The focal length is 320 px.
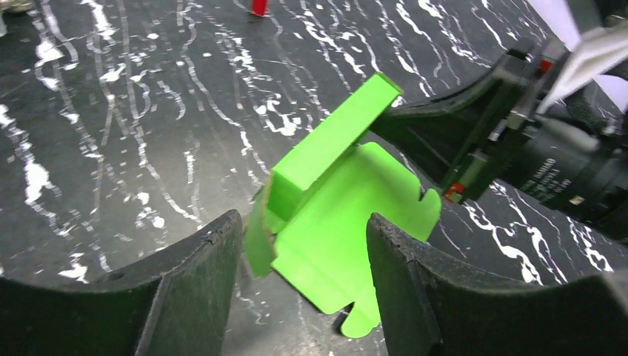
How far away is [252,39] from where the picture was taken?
12.62 inches

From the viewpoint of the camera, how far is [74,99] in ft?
0.800

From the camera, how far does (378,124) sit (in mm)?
263

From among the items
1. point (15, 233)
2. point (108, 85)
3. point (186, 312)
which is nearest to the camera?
point (186, 312)

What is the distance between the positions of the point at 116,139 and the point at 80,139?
2.4 centimetres

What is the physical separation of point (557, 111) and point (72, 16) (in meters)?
0.369

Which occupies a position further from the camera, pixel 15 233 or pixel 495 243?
pixel 495 243

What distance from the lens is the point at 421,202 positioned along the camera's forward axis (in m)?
0.309

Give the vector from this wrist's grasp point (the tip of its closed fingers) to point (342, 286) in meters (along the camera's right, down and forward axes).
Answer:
(0.029, 0.065, 0.102)

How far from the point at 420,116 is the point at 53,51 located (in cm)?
29.0

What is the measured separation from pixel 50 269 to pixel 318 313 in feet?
0.595

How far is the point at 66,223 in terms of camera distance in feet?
0.694

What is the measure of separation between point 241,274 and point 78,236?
4.39 inches

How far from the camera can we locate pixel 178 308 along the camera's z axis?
0.258 ft

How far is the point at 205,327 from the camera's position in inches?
3.87

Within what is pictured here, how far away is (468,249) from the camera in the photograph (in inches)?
12.11

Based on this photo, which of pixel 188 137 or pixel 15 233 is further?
pixel 188 137

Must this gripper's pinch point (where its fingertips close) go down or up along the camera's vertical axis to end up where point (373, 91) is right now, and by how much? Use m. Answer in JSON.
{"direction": "up", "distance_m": 0.084}

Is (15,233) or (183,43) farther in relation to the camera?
(183,43)

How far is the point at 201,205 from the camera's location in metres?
0.244

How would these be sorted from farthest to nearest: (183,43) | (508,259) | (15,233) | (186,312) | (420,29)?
(420,29) > (508,259) > (183,43) > (15,233) > (186,312)

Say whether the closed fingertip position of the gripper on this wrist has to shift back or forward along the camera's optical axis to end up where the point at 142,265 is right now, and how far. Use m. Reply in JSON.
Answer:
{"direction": "back", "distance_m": 0.065}

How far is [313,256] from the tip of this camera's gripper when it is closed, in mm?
114

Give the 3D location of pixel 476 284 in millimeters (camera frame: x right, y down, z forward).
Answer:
(35, 21, 66)

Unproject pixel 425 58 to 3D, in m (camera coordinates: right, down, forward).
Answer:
(0.146, -0.153, 0.396)

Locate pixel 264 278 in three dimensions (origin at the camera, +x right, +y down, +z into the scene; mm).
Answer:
(-32, 72, 239)

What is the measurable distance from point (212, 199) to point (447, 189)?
0.577 ft
